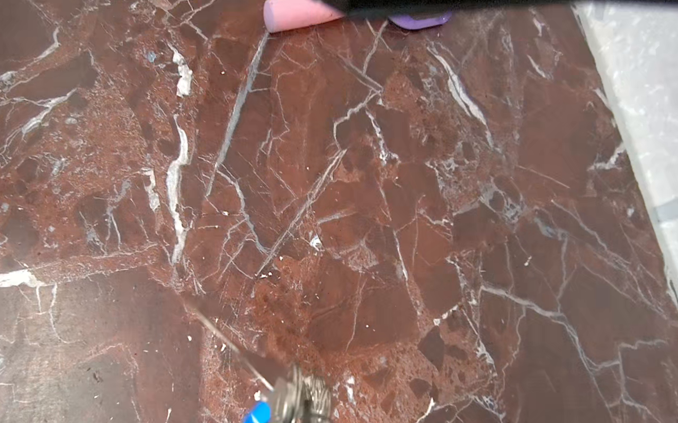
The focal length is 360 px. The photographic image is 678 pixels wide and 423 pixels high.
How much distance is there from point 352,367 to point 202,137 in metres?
0.22

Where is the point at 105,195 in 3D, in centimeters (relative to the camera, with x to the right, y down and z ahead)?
(-18.8, -1.2, 26.9)

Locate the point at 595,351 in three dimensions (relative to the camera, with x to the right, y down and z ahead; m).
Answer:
(0.228, 0.121, 0.341)

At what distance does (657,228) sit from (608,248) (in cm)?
7.3

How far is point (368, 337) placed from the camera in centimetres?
28.7

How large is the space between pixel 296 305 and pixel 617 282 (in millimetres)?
316

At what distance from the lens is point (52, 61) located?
298 millimetres

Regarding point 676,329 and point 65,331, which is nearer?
point 65,331

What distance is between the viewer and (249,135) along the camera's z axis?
324 millimetres

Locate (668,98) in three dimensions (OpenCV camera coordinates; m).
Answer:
(0.351, -0.110, 0.453)

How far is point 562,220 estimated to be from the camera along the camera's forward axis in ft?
1.27

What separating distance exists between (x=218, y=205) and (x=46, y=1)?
0.794 ft

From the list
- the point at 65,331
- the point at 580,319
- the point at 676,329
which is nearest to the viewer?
the point at 65,331

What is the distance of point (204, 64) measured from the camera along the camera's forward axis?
338 mm

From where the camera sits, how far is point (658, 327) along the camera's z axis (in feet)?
1.22

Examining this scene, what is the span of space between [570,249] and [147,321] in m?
0.39

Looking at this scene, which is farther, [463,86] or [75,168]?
[463,86]

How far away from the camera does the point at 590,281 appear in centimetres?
36.8

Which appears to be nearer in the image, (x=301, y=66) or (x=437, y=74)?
(x=301, y=66)

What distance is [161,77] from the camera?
12.64 inches

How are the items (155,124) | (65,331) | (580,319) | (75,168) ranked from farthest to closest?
(580,319) → (155,124) → (75,168) → (65,331)

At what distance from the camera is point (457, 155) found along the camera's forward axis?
380 mm

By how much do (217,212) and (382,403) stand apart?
7.67 inches
